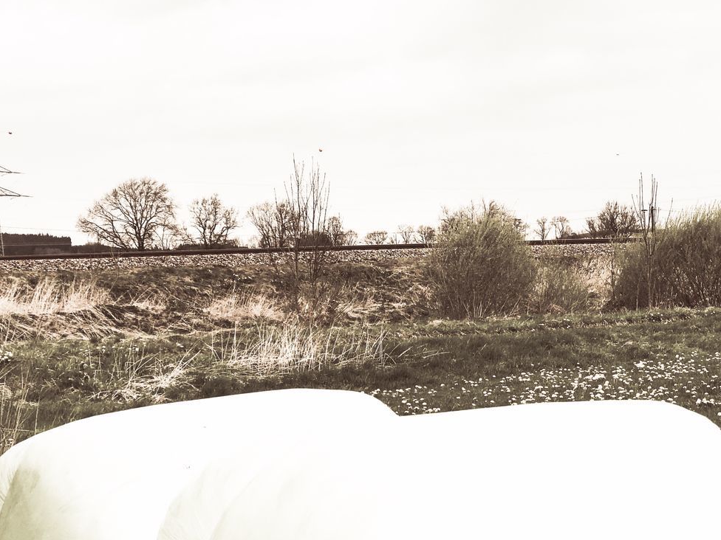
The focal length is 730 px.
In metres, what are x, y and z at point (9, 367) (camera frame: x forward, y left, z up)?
(13.30, 6.23, -1.75)

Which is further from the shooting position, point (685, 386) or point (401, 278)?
point (401, 278)

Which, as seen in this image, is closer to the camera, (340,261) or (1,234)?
(340,261)

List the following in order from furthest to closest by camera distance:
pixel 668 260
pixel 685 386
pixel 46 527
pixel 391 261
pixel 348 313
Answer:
pixel 391 261 → pixel 348 313 → pixel 668 260 → pixel 685 386 → pixel 46 527

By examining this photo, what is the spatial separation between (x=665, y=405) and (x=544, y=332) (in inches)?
593

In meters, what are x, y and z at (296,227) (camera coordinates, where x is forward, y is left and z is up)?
(19.01, 1.64, 1.09)

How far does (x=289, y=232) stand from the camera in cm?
2139

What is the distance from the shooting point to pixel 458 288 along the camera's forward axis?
77.0ft

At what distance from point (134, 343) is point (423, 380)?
246 inches

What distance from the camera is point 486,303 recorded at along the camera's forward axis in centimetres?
2336

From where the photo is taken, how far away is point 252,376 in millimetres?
13710

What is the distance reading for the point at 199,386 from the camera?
43.6 ft

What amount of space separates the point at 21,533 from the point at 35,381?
11485 mm

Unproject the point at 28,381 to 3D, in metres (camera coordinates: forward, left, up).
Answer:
(12.87, 5.71, -1.92)

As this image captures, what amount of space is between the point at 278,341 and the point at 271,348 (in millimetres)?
345

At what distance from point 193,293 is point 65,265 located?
16.8 feet

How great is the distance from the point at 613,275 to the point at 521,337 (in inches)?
436

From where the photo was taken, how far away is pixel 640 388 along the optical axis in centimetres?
1108

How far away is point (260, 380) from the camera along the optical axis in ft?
44.3

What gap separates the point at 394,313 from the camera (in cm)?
2980

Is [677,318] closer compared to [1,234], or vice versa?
[677,318]

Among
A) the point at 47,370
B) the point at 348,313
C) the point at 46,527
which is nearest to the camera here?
the point at 46,527

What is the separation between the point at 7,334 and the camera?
19162mm
